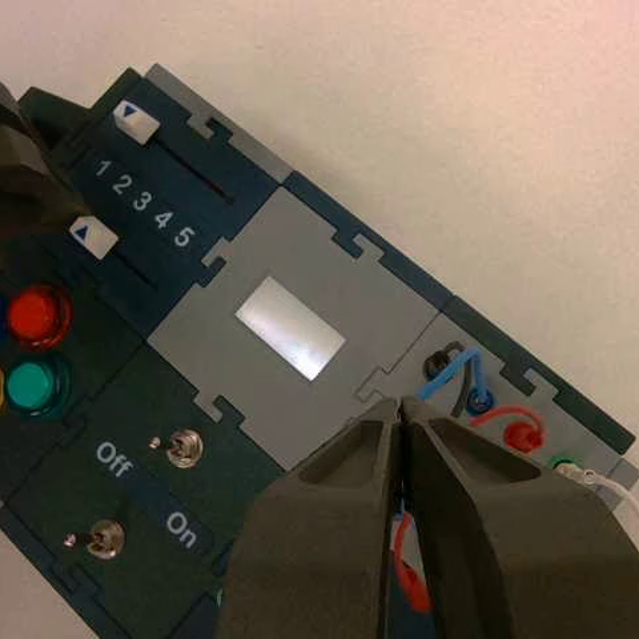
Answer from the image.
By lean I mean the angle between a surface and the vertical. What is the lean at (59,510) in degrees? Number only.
89
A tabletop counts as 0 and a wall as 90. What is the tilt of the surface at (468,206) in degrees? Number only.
0
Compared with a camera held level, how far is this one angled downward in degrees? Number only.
76
